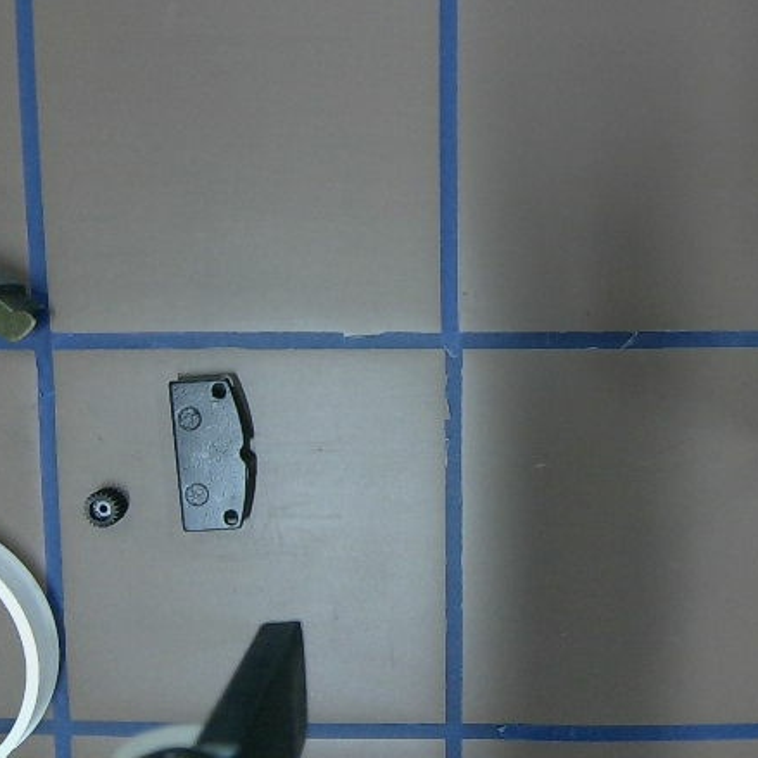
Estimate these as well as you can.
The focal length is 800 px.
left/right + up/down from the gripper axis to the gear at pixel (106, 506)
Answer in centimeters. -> Left by 23.6 centimeters, then down by 7.2 centimeters.
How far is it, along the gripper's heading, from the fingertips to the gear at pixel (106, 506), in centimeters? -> 30.3 centimeters.
